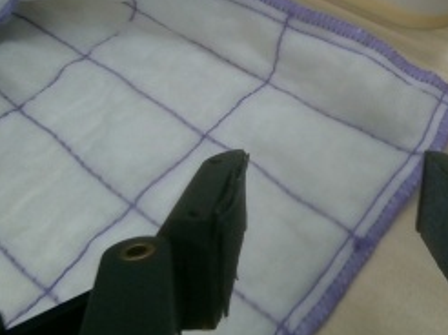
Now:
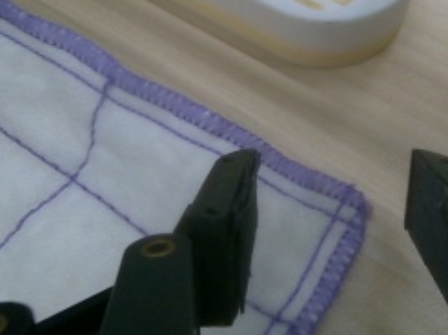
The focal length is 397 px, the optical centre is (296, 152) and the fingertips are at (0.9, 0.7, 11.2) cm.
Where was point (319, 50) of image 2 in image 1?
[424, 11]
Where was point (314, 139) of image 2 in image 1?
[423, 62]
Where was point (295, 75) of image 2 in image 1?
[404, 33]
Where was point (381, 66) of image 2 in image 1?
out of view
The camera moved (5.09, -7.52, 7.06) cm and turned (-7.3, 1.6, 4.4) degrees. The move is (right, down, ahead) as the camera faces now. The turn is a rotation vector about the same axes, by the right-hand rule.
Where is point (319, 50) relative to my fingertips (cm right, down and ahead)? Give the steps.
Match in image 1: (424, 11)
Lens distortion: small
Without the rotation = (424, 11) rotated by (7.3, -1.6, -4.4) degrees = (405, -57)
Parallax in y = -57 - 50 = -107 px
Pixels from centre = -57 - 152 = -209 px
Depth = (focal length * move down - pixels from centre * move ahead) / parallax = (397 * (-7.52) - (-209) * 7.06) / (-107) = (-2985.44 - (-1475.54)) / (-107) = -1509.9 / (-107) = 14.1 cm
Right of the camera = (x - centre x) * depth / focal length = (319 - 296) * 14.1 / 397 = 0.8 cm
Down from the camera = (y - centre y) * depth / focal length = (50 - 152) * 14.1 / 397 = -3.6 cm
Offset = (right, down, depth) - fingertips = (0.8, -3.6, 14.1) - (0.9, 0.7, 11.2) = (-0.1, -4.3, 2.9) cm
Would closing now pinch that exact spot? no
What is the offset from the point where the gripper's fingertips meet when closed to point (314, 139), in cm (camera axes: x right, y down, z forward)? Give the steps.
Match in image 1: (423, 62)
Lens distortion: small
Without the rotation = (423, 62) rotated by (7.3, -1.6, -4.4) degrees = (406, -2)
Parallax in y = -2 - 139 = -141 px
Pixels from centre = -2 - 152 = -154 px
Depth = (focal length * move down - pixels from centre * move ahead) / parallax = (397 * (-7.52) - (-154) * 7.06) / (-141) = (-2985.44 - (-1087.24)) / (-141) = -1898.2 / (-141) = 13.5 cm
Right of the camera = (x - centre x) * depth / focal length = (314 - 296) * 13.5 / 397 = 0.6 cm
Down from the camera = (y - centre y) * depth / focal length = (139 - 152) * 13.5 / 397 = -0.4 cm
Offset = (right, down, depth) - fingertips = (0.6, -0.4, 13.5) - (0.9, 0.7, 11.2) = (-0.3, -1.1, 2.3) cm
Would closing now pinch that exact spot? no
